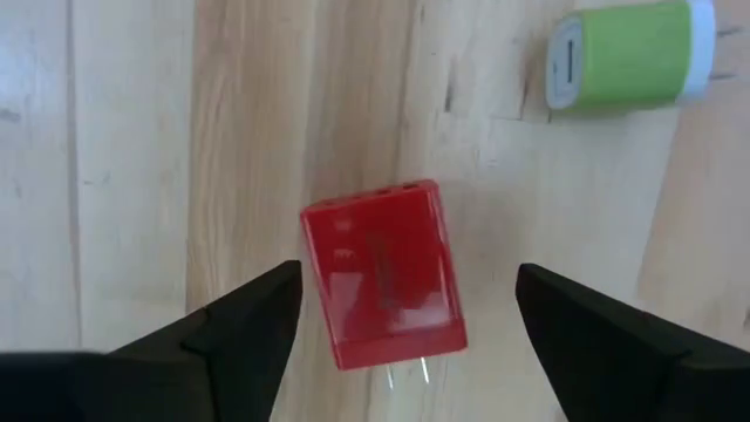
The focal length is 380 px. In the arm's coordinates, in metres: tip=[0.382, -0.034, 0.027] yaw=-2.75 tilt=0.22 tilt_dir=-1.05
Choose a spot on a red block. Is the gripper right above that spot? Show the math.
Red block: pixel (379, 247)
Where the gripper would land: (411, 277)
Error right in the picture ~ -0.010 m
Error up in the picture ~ 0.008 m
Picture right, in the arm's axes = (cos(yaw), sin(yaw)) = (cos(-2.75), sin(-2.75)) = (-0.924, -0.382)
Picture up, in the arm's axes = (-sin(yaw), cos(yaw)) = (0.382, -0.924)
Move = error right * picture right + error up * picture up = -0.010 * (-0.924, -0.382) + 0.008 * (0.382, -0.924) = (0.012, -0.004) m
Goal = tip + move = (0.382, -0.034) + (0.012, -0.004) = (0.394, -0.038) m
Distance to move = sqrt(0.012**2 + (-0.004)**2) = 0.013 m
Lined up (within 0.02 m)? 0.013 < 0.02, so yes
